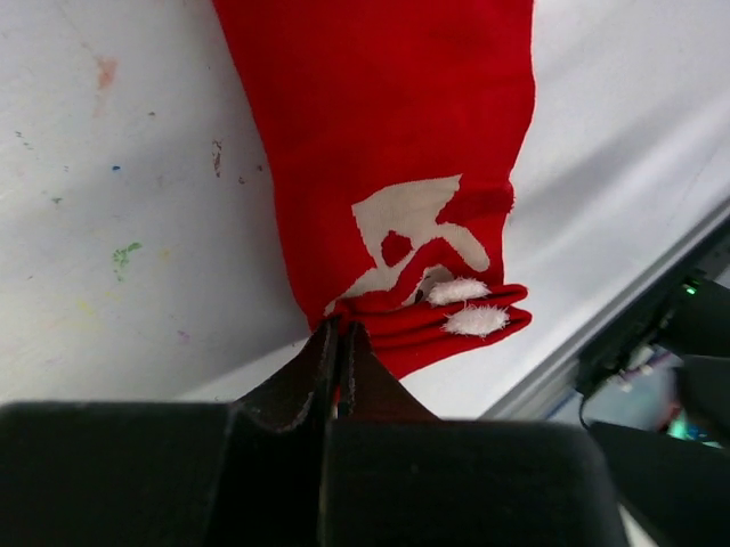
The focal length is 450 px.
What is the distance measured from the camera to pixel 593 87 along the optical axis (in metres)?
0.17

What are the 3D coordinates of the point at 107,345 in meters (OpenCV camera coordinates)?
(-0.064, 0.017, 0.111)

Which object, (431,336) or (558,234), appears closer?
(431,336)

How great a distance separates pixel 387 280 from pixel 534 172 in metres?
0.08

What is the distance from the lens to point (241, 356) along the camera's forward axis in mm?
138

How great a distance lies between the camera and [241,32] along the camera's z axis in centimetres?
9.0

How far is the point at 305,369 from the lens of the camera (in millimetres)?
99

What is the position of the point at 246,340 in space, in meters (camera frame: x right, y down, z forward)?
(-0.036, 0.020, 0.137)

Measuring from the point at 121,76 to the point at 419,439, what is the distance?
0.09m

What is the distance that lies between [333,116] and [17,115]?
2.45 inches

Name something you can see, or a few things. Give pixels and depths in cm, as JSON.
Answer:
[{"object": "red sock", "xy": [388, 137], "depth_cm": 11.7}]

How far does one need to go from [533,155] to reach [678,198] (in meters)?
0.17

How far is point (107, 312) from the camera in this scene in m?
0.11

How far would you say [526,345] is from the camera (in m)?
0.26

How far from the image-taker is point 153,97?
0.09 meters

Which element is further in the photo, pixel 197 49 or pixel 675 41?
pixel 675 41

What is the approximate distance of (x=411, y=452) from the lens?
0.106 ft

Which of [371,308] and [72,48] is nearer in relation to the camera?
[72,48]
